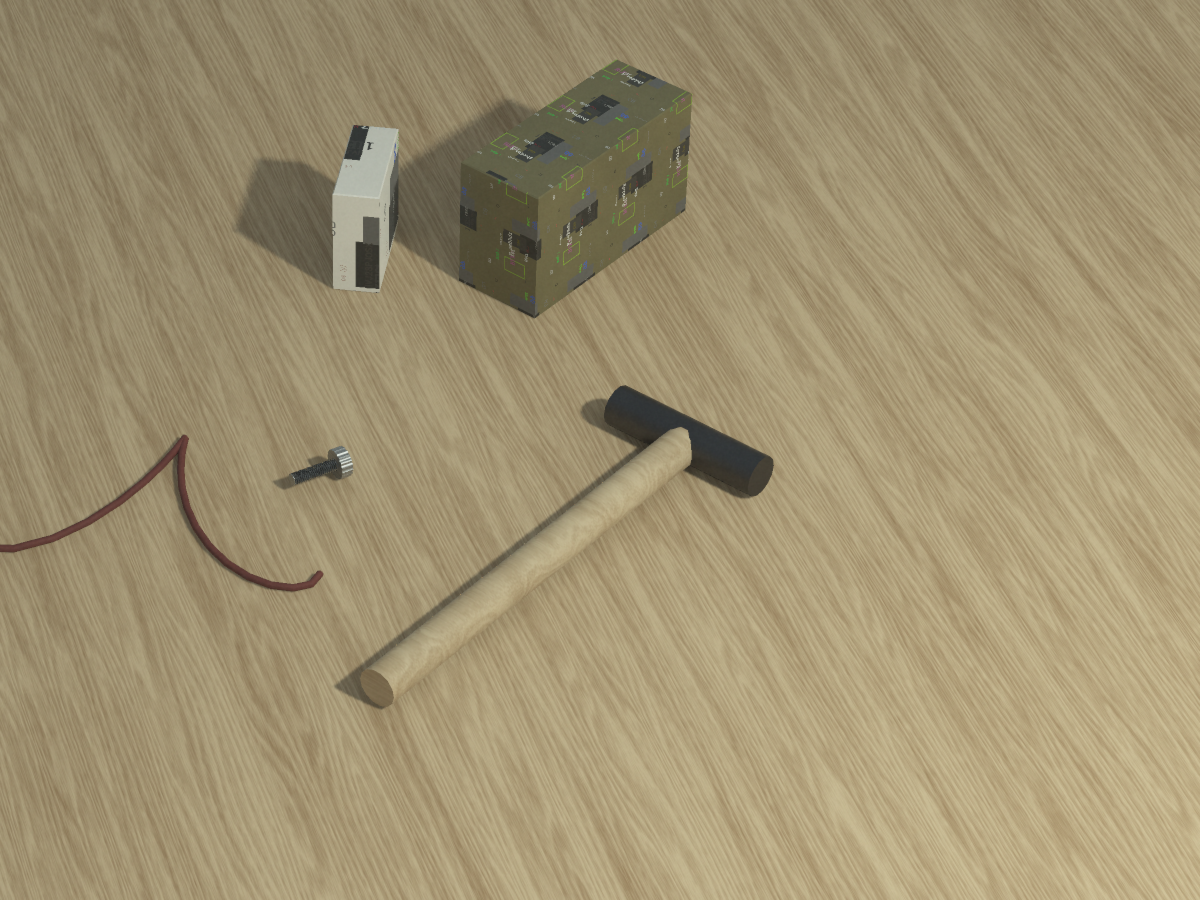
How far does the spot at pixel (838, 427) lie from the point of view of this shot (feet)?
7.9 feet
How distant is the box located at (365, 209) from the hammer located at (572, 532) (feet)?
1.0 feet
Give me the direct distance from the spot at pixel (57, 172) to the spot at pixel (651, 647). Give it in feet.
2.0 feet
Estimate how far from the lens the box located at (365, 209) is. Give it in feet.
8.0 feet
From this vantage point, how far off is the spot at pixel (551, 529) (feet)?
7.4 feet
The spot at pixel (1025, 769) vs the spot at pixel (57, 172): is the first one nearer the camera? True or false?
true
